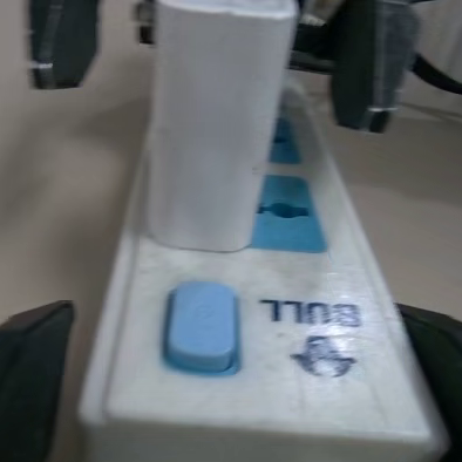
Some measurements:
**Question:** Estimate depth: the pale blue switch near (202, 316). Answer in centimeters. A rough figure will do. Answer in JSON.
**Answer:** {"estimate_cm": 9}

